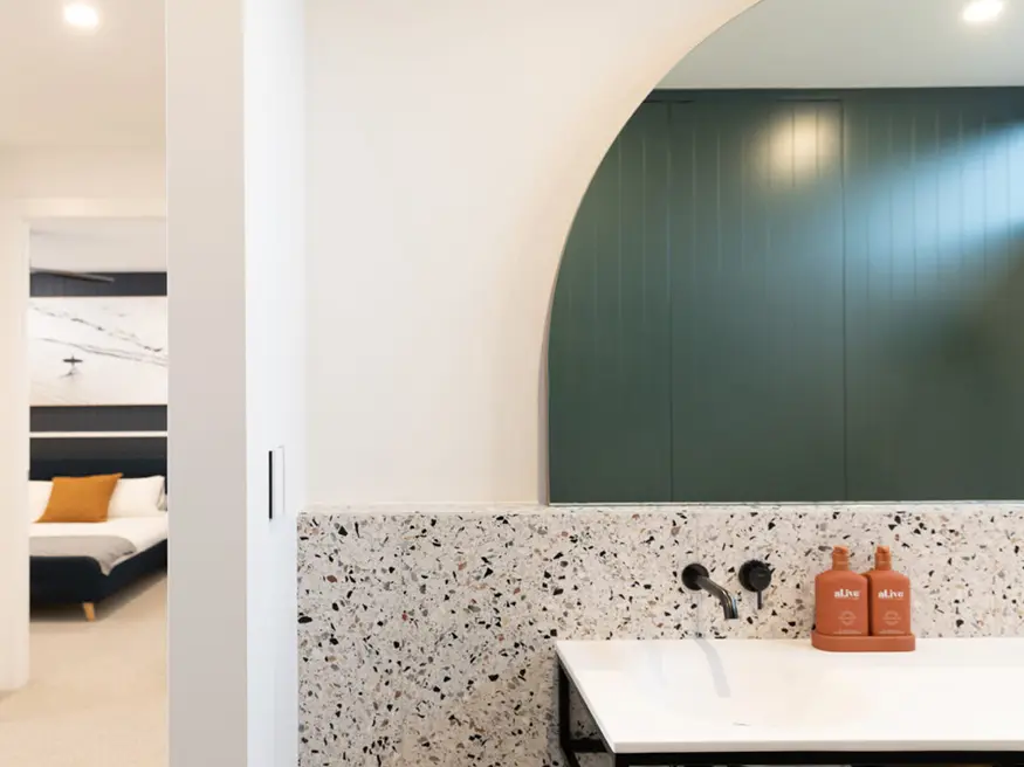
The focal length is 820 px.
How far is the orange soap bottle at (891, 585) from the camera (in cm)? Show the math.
Endpoints: (885, 545), (892, 637)
True size: about 15.9 cm
Size in pixels = sqrt((892 - 885)^2 + (637 - 545)^2) = 92 px
Depth = focal length * true size / size in pixels = 820 * 15.9 / 92 = 141.7 cm
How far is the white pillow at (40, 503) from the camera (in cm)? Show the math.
Endpoints: (35, 480), (35, 522)
True size: about 30.2 cm
Size in pixels = 522 - 480 = 42 px
Depth = focal length * true size / size in pixels = 820 * 30.2 / 42 = 589.6 cm
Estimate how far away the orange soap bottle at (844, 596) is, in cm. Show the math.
Endpoints: (843, 546), (840, 636)
True size: about 15.7 cm
Size in pixels = sqrt((843 - 840)^2 + (636 - 546)^2) = 90 px
Depth = focal length * true size / size in pixels = 820 * 15.7 / 90 = 143.0 cm
